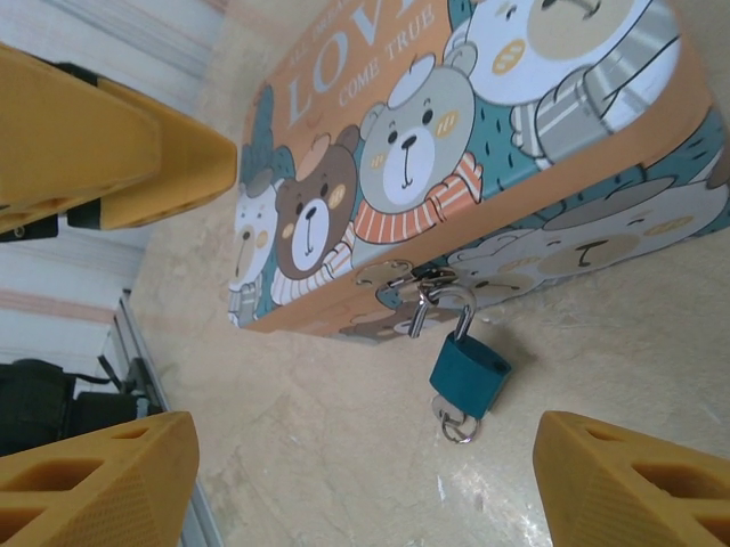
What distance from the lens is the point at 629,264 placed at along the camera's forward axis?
0.460 ft

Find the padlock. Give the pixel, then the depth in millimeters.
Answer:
(469,374), 155 millimeters

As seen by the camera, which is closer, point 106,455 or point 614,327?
point 106,455

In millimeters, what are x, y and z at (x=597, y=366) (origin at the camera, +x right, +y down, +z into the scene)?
(73, 30, 141)

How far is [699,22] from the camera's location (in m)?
0.140

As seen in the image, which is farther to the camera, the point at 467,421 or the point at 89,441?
the point at 467,421

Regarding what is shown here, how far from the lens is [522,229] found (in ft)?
0.380

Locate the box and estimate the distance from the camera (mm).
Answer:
(456,148), 108 mm

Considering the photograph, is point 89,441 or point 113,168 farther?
point 113,168

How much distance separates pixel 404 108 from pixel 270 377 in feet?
0.712

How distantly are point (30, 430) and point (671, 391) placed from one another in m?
0.449

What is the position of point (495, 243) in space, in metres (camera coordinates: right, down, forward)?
(0.035, -0.008, 0.123)

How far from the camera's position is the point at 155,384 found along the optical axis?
1.575 feet

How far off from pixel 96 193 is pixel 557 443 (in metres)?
0.123

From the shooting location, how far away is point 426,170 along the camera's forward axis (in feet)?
0.374

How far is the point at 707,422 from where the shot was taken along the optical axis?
0.116 meters

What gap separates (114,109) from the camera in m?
0.109

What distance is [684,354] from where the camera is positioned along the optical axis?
12.3 centimetres

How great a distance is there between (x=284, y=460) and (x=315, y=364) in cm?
6.1
